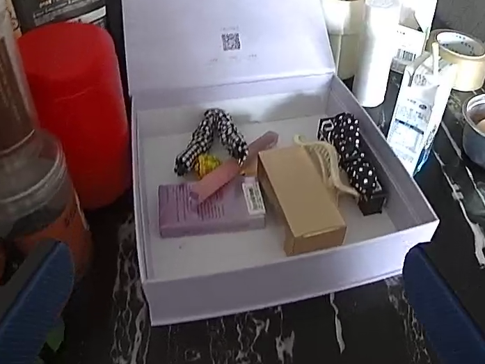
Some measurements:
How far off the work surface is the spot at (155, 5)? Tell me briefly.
It's 125 mm up.
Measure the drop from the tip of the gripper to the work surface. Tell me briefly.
I'd estimate 188 mm.
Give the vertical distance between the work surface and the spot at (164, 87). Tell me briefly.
Its height is 62 mm.
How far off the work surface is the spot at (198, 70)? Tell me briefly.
It's 72 mm up.
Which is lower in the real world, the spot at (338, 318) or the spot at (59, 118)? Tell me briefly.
It's the spot at (338, 318).
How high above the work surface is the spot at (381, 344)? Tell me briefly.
Its height is 0 mm.
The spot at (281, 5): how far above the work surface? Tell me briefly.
It's 118 mm up.
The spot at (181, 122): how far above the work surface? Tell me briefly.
It's 19 mm up.
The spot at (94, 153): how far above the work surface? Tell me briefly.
It's 68 mm up.
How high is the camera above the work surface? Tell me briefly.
The camera is at 294 mm.
